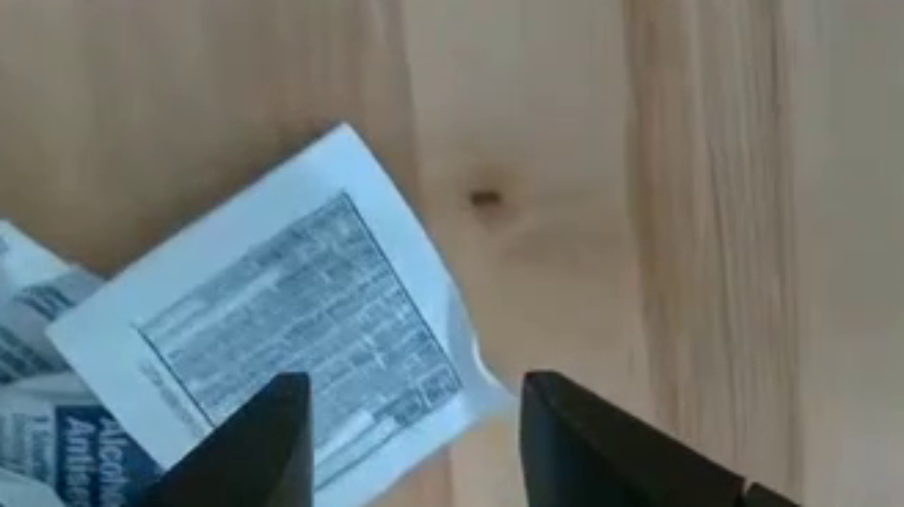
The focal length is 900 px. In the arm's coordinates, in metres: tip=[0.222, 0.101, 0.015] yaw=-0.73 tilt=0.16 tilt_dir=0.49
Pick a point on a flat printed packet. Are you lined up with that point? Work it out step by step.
Flat printed packet: at (293, 323)
Going straight down, the gripper lands at: (415, 349)
Error right in the image ≈ -0.018 m
Error up in the image ≈ 0.005 m
Image right, in the arm's axes = (cos(yaw), sin(yaw)) = (cos(-0.73), sin(-0.73)) = (0.745, -0.667)
Image up, in the arm's axes = (-sin(yaw), cos(yaw)) = (0.667, 0.745)
Move = error right * image right + error up * image up = -0.018 * (0.745, -0.667) + 0.005 * (0.667, 0.745) = (-0.010, 0.016) m
Goal = tip + move = (0.222, 0.101) + (-0.010, 0.016) = (0.212, 0.117) m
Distance to move = sqrt((-0.010)^2 + 0.016^2) = 0.019 m
Lined up (within 0.02 m)? 0.019 < 0.02, so yes
